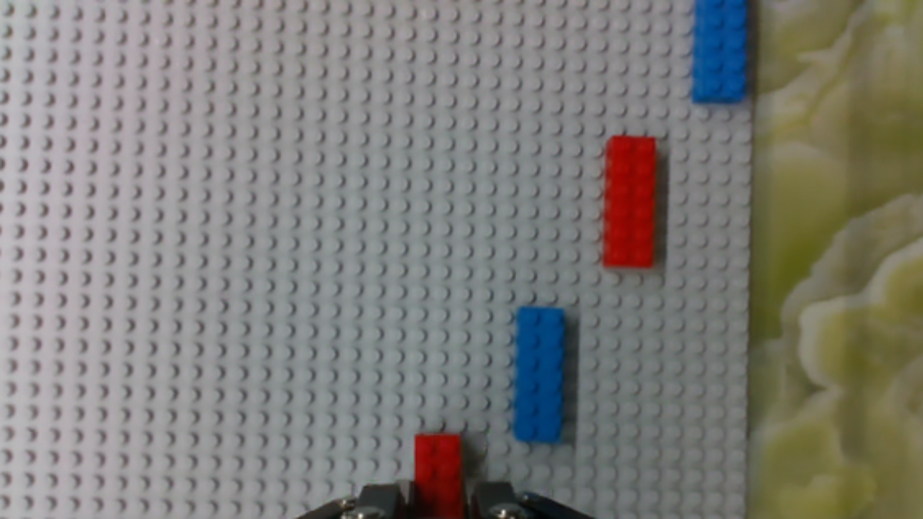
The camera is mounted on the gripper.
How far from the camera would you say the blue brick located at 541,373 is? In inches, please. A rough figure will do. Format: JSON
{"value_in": 10}
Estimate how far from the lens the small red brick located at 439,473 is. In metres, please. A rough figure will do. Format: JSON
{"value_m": 0.25}
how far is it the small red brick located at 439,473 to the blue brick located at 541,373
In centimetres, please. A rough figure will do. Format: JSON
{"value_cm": 5}
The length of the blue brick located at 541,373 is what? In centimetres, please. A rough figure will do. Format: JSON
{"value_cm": 5}
